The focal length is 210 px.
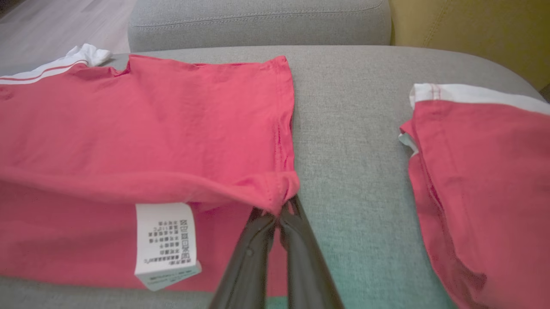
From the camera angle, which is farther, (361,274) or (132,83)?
(132,83)

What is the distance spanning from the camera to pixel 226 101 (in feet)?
0.67

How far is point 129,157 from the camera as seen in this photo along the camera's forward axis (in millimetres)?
171

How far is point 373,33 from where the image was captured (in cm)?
40.0

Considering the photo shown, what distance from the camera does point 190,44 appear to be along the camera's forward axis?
0.41 m

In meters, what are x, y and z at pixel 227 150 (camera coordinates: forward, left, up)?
(0.173, 0.040, 0.017)

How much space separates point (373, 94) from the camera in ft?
0.68

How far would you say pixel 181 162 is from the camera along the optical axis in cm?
16.5

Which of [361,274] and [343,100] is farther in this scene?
[343,100]

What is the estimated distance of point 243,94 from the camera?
0.21 m

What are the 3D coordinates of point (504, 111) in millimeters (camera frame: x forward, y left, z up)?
(135, -154, 40)

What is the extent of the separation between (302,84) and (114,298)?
234 millimetres

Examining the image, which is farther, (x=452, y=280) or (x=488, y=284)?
(x=452, y=280)

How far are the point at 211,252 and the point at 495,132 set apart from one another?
19.7 cm

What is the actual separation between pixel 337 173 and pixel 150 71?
213mm

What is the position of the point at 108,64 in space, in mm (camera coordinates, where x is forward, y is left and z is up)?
(275, 224, 144)

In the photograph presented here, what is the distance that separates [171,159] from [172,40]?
1.194 feet

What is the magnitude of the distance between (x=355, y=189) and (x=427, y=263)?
0.06m

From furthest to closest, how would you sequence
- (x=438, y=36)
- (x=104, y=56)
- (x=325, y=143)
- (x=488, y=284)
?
(x=438, y=36)
(x=104, y=56)
(x=325, y=143)
(x=488, y=284)

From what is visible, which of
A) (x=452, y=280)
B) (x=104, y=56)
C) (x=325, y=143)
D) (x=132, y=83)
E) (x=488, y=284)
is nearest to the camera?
(x=488, y=284)

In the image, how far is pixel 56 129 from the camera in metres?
0.19

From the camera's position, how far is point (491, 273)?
9.4 centimetres

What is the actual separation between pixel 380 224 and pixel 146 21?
531 millimetres
